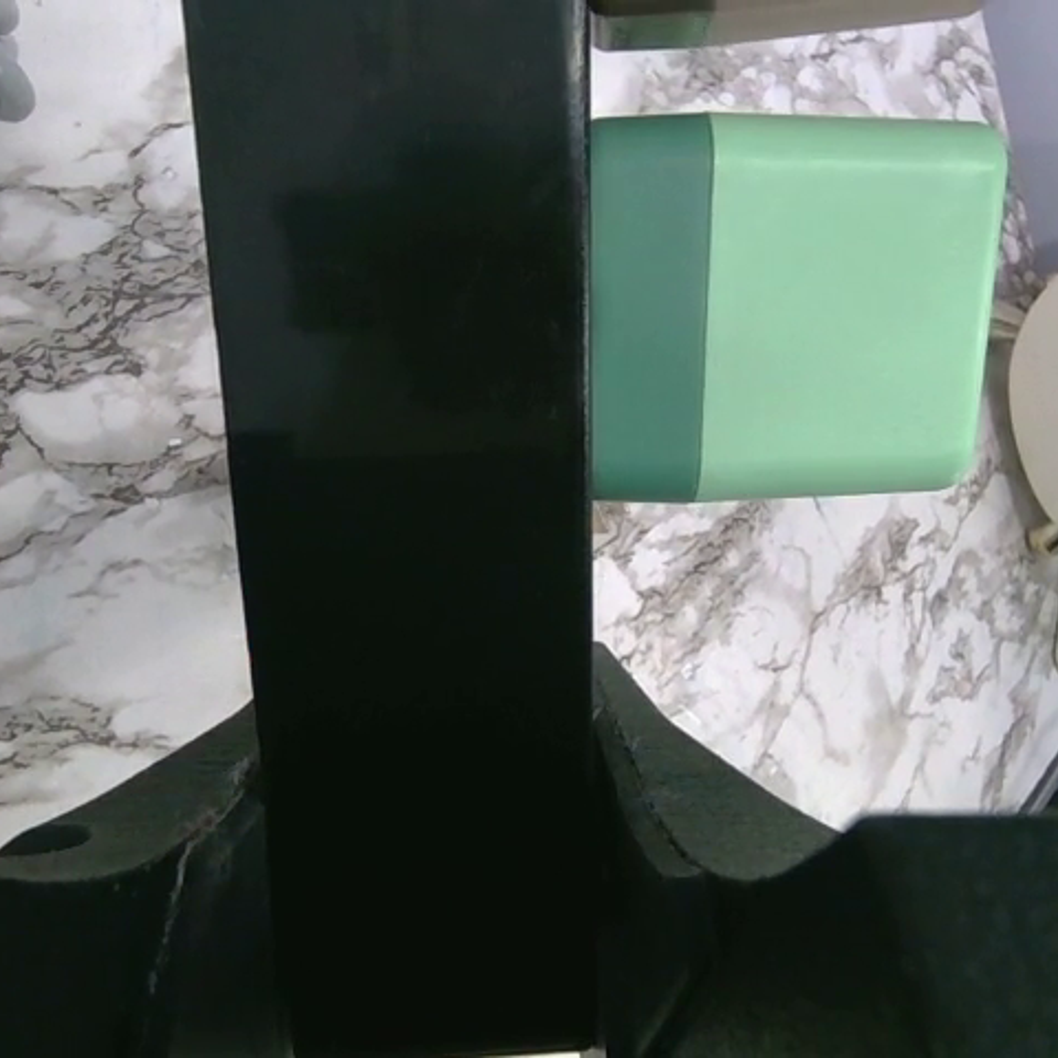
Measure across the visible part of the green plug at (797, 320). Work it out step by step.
Physical size ≈ 4.1 cm
Endpoints: (797, 117), (797, 497)
Size in the image = 497 - 117 = 380 px
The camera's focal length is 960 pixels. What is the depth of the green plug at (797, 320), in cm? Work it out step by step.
Depth = focal length × physical size / size in the image = 960 × 4.1 / 380 = 10.4 cm
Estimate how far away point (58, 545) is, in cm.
23.1
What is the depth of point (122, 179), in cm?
25.0
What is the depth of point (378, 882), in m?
0.094
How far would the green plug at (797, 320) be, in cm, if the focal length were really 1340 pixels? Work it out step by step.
Depth = focal length × physical size / size in the image = 1340 × 4.1 / 380 = 14.5 cm
